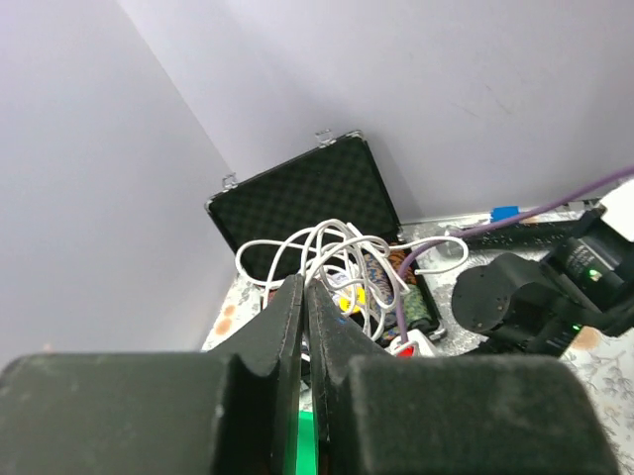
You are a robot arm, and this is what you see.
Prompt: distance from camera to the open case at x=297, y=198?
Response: 26.6 in.

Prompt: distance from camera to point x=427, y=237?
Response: 28.5 in.

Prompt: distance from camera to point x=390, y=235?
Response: 28.0 in.

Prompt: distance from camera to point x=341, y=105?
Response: 26.9 in.

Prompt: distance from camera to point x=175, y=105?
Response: 30.7 in.

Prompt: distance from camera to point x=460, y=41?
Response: 21.5 in.

